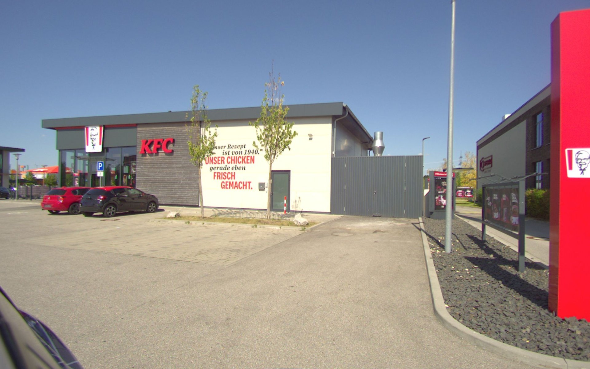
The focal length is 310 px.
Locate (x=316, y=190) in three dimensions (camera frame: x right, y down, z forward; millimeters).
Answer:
(1439, 347, 16644)

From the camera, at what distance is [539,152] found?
1829 cm

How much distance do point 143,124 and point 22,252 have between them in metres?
15.9

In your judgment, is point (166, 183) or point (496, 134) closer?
point (166, 183)

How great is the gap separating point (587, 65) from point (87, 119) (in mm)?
27352

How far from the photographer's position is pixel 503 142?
2553 cm

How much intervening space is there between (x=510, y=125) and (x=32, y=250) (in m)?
28.9

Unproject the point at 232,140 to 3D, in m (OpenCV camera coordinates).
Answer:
(-3.52, -2.57, 18.72)

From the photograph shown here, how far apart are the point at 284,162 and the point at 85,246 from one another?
36.3 feet

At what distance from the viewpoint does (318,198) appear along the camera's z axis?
16.6 meters

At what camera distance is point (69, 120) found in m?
24.0

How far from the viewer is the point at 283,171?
57.3 ft

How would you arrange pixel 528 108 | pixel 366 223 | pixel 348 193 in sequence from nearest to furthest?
pixel 366 223, pixel 348 193, pixel 528 108

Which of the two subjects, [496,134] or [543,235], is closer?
[543,235]

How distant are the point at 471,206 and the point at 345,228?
70.8 ft

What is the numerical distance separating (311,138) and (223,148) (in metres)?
5.70

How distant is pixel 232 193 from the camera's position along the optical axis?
1863 cm

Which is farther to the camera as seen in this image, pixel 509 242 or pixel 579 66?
pixel 509 242

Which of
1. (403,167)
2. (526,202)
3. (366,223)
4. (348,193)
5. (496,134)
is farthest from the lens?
(496,134)

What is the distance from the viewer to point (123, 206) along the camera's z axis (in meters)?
15.5

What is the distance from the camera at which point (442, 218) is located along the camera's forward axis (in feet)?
47.9

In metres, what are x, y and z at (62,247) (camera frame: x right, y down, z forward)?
(-5.63, 1.54, 7.58)

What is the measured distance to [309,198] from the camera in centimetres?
1680
